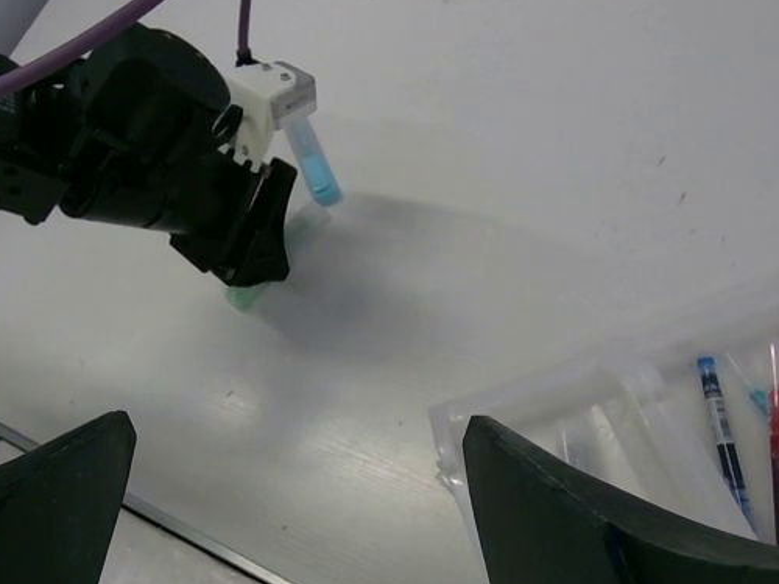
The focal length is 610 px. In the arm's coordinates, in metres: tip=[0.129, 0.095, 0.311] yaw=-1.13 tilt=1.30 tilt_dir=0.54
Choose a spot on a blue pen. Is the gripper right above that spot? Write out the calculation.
Blue pen: at (708, 369)
Spot straight below the gripper: (461, 548)
Gap right in the image ~ 0.167 m
Gap up in the image ~ 0.106 m
Image right, in the arm's axes = (cos(yaw), sin(yaw)) = (cos(-1.13), sin(-1.13)) = (0.427, -0.904)
Image up, in the arm's axes = (-sin(yaw), cos(yaw)) = (0.904, 0.427)
Move = gap right * image right + gap up * image up = 0.167 * (0.427, -0.904) + 0.106 * (0.904, 0.427) = (0.167, -0.106) m
Goal = tip + move = (0.129, 0.095) + (0.167, -0.106) = (0.296, -0.011) m
Distance to move = sqrt(0.167**2 + (-0.106)**2) = 0.198 m
Lined up (within 0.02 m)? 0.198 >= 0.02, so no
